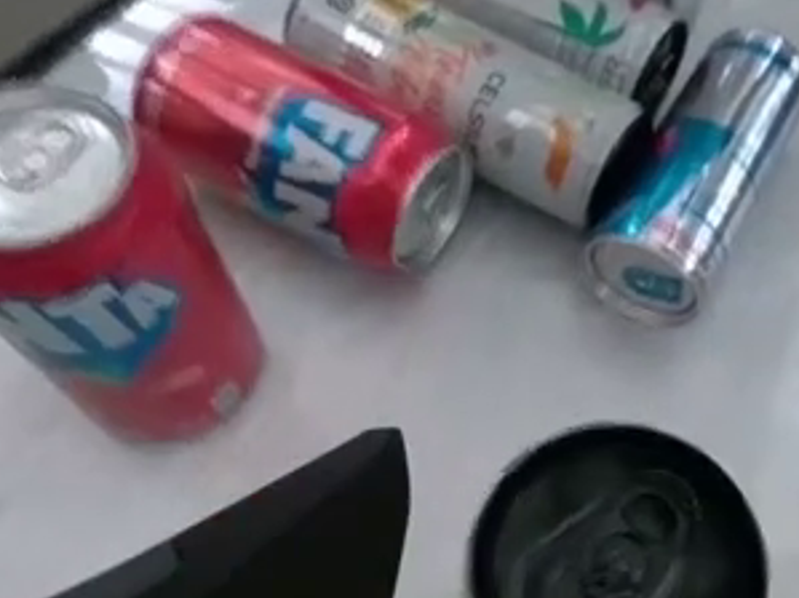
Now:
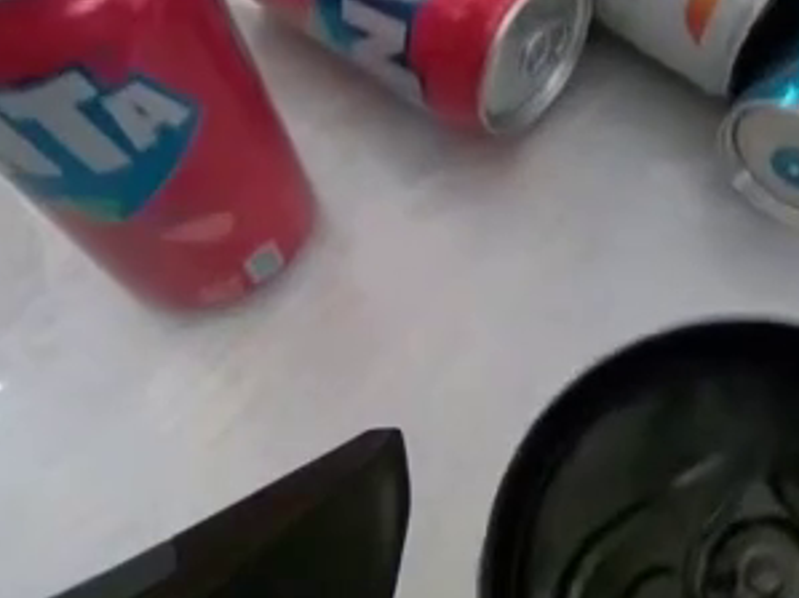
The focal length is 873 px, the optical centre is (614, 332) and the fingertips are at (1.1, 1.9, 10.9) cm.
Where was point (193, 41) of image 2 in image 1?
[179, 243]
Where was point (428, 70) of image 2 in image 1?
[349, 233]
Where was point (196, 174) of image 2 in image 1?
[178, 339]
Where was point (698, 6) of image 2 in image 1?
[555, 165]
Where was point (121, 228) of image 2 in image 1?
[121, 386]
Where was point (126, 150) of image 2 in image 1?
[134, 329]
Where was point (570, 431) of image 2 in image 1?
[506, 499]
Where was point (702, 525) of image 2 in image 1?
[584, 542]
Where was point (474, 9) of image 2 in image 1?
[384, 186]
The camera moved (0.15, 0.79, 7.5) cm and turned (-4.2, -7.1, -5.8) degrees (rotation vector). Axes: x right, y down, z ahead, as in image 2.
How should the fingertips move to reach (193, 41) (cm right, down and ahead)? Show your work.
Match in image 1: (179, 243)
Lens distortion: small
With the camera's turn undone = (179, 243) rotated by (4.2, 7.1, 5.8) degrees = (316, 147)
Shift in x = 316 − 193 = 123 px
Pixels from centre = 316 − 614 = -298 px
Depth = (focal length × move right − pixels from centre × move ahead) / shift = (873 × 0.15 − (-298) × 7.5) / 123 = (130.95 − (-2235)) / 123 = 2365.95 / 123 = 19.2 cm
Right of the camera = (x − centre x) × depth / focal length = (193 − 614) × 19.2 / 873 = -9.3 cm
Down from the camera = (y − centre y) × depth / focal length = (41 − 332) × 19.2 / 873 = -6.4 cm
From the fingertips = (right, down, depth) − fingertips = (-9.3, -6.4, 19.2) − (1.1, 1.9, 10.9) = (-10.4, -8.3, 8.3) cm
Is that point where the fingertips would close? no
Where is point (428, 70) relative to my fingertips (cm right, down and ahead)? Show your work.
Match in image 1: (349, 233)
Lens distortion: small
With the camera's turn undone = (349, 233) rotated by (4.2, 7.1, 5.8) degrees = (475, 151)
Shift in y = 151 − 70 = 81 px
Pixels from centre = 151 − 332 = -181 px
Depth = (focal length × move down − pixels from centre × move ahead) / shift = (873 × 0.79 − (-181) × 7.5) / 81 = (689.67 − (-1357.5)) / 81 = 2047.17 / 81 = 25.3 cm
Right of the camera = (x − centre x) × depth / focal length = (428 − 614) × 25.3 / 873 = -5.4 cm
Down from the camera = (y − centre y) × depth / focal length = (70 − 332) × 25.3 / 873 = -7.6 cm
From the fingertips = (right, down, depth) − fingertips = (-5.4, -7.6, 25.3) − (1.1, 1.9, 10.9) = (-6.5, -9.5, 14.4) cm
Is that point where the fingertips would close? no
